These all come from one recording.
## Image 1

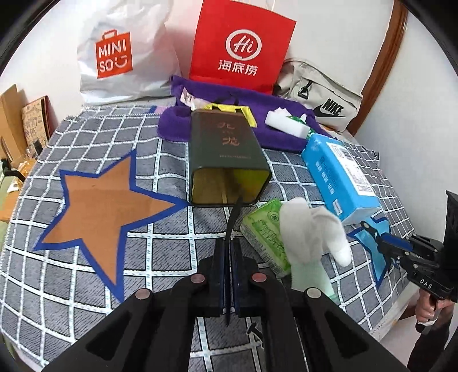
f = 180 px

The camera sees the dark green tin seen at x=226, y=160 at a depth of 16.1 cm.
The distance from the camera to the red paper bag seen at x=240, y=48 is 30.0 cm.
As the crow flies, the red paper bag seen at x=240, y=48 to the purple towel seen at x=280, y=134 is 25.1 cm.
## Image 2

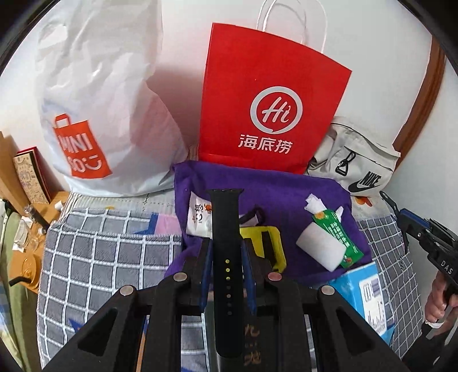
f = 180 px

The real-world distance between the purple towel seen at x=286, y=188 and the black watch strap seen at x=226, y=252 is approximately 26.5 cm.
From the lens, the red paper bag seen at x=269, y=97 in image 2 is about 22.1 cm away.
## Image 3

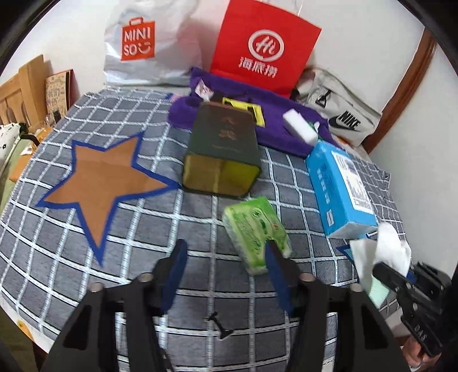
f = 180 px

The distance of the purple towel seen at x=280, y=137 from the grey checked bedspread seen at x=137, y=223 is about 24.9 cm.
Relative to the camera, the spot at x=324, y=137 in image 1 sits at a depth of 26.7 cm.
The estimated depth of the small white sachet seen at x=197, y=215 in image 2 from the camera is 25.3 cm.
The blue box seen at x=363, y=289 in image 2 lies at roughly 17.9 cm from the camera.
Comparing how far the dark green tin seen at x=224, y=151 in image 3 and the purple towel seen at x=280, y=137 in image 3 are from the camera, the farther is the purple towel.
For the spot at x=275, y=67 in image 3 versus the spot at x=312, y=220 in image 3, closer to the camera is the spot at x=312, y=220 in image 3.
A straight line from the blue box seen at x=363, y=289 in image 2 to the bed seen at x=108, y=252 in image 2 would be 39.1 cm long.
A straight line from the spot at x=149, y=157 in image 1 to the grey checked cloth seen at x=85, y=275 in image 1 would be 17.1 cm long.
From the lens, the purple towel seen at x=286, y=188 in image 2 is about 34.4 cm away.
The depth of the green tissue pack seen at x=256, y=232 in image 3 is 17.2 cm.
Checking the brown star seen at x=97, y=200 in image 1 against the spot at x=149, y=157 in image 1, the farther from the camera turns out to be the spot at x=149, y=157 in image 1.
